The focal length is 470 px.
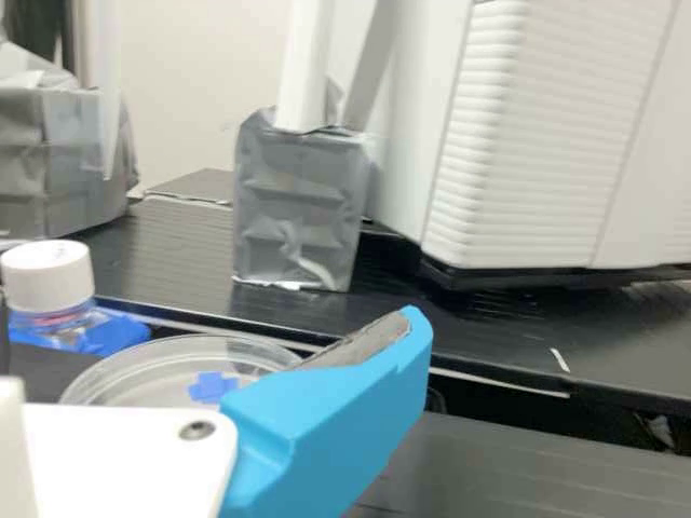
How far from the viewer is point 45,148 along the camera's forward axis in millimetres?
360

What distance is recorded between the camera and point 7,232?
377 mm

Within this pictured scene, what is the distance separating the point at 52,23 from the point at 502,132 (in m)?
1.374

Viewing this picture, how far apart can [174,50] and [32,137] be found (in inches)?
30.77

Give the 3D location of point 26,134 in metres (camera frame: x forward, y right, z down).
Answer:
(0.352, -0.239, -0.092)

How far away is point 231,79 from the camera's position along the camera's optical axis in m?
1.028

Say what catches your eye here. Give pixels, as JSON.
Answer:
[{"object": "dish lid", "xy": [152, 372]}]

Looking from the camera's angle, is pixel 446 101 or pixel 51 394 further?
pixel 446 101

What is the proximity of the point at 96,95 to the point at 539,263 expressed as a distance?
379 mm

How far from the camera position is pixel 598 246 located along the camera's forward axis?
14.12 inches

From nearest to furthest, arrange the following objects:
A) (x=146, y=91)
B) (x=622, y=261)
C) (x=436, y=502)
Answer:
(x=436, y=502)
(x=622, y=261)
(x=146, y=91)

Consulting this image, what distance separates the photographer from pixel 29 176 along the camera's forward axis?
14.28 inches

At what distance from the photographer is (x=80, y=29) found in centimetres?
124.1

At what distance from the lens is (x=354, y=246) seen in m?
0.341

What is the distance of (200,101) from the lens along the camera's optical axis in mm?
1053

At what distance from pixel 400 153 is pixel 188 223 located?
239mm

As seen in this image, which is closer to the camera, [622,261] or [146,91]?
[622,261]

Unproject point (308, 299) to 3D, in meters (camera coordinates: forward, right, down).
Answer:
(0.339, -0.030, 0.030)
